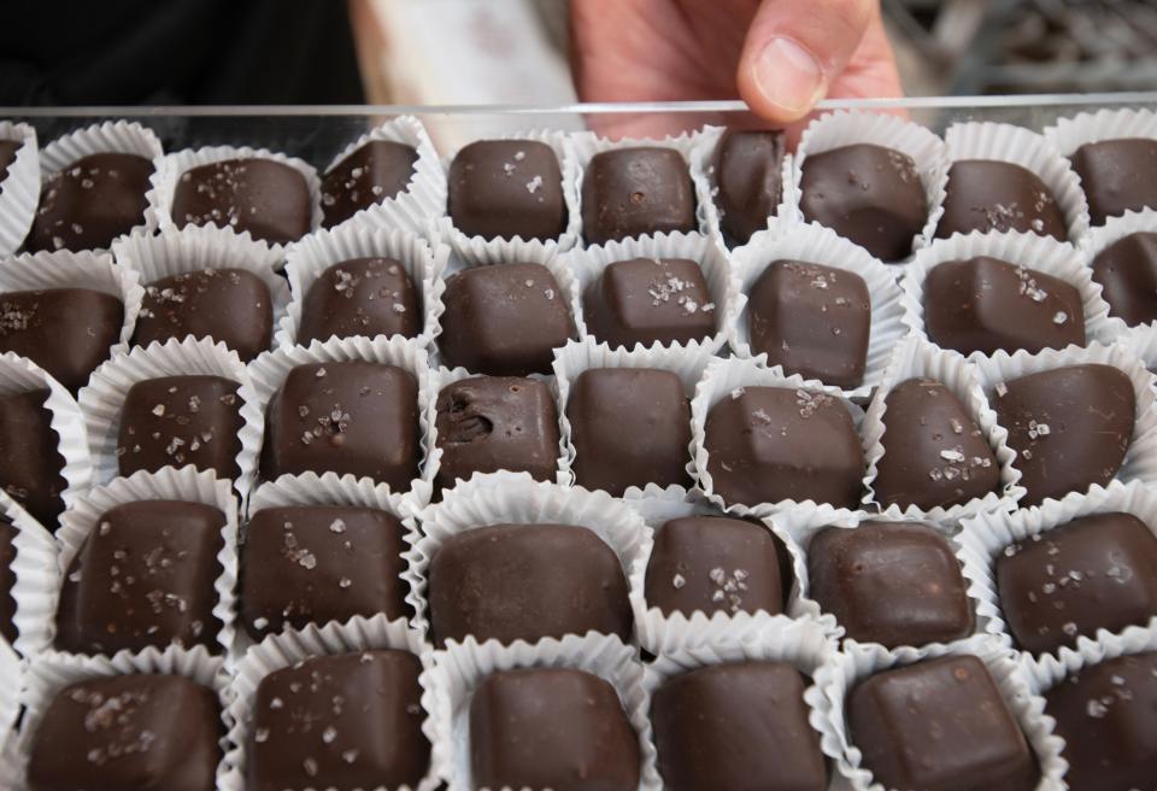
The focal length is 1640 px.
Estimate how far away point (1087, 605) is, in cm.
26.1
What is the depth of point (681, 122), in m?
0.329
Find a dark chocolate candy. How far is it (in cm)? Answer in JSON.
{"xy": [527, 585], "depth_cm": 26.0}
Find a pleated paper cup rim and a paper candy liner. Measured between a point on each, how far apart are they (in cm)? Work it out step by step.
Pleated paper cup rim: at (1011, 255), depth: about 30.3 cm
Paper candy liner: at (522, 510), depth: about 27.4 cm
Gap in the image plane: about 10.0 cm
Depth gap = 30.3 - 27.4 = 2.9 cm
Total distance = sqrt(gap in the image plane^2 + depth gap^2) = sqrt(10.0^2 + 2.9^2) = 10.4 cm
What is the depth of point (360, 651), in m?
0.257
